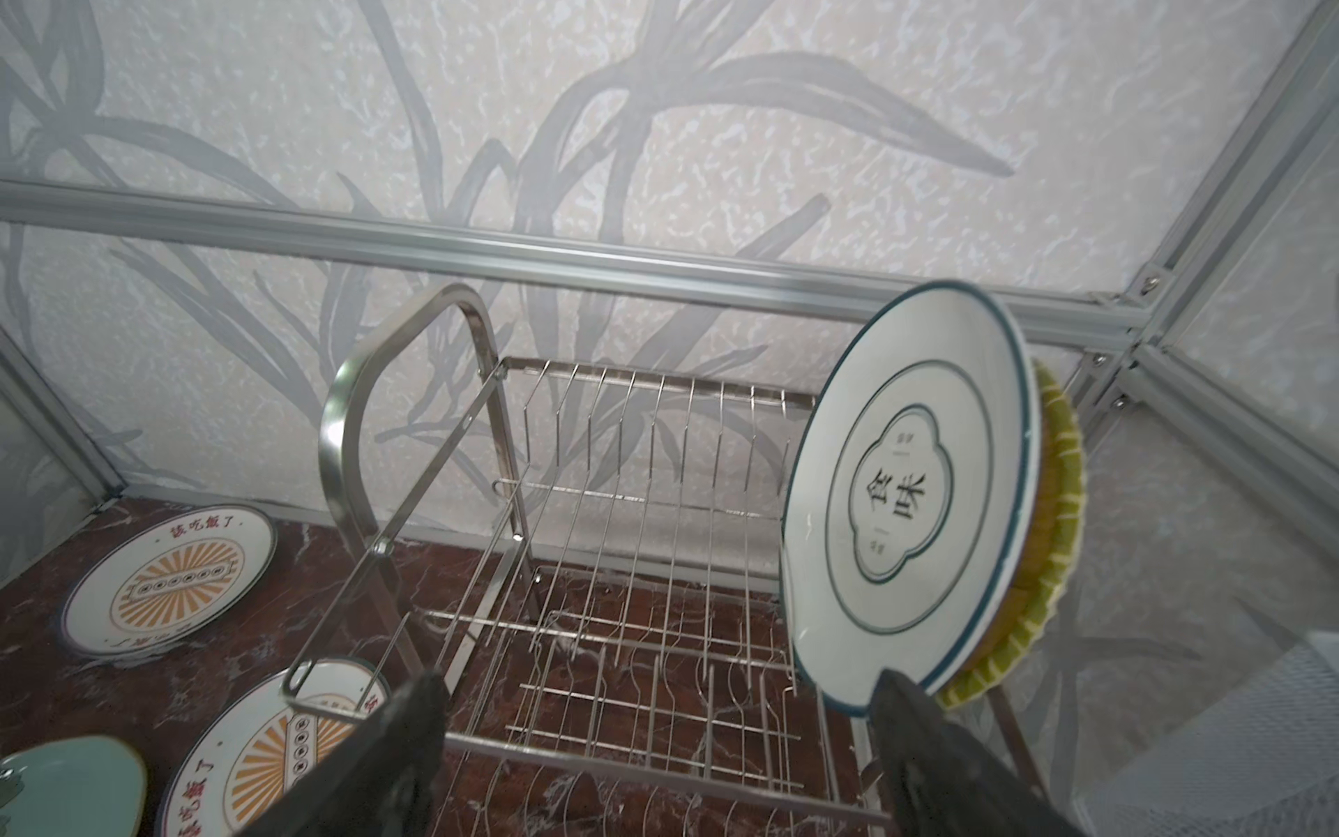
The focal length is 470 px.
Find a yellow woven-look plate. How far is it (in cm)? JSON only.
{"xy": [1053, 542], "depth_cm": 16.9}
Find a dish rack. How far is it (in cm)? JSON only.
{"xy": [607, 646], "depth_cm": 55.2}
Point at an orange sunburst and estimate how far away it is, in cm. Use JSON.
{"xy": [192, 573], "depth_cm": 57.9}
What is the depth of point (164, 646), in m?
0.517
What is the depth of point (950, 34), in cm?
31.9
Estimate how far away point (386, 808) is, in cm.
7.7
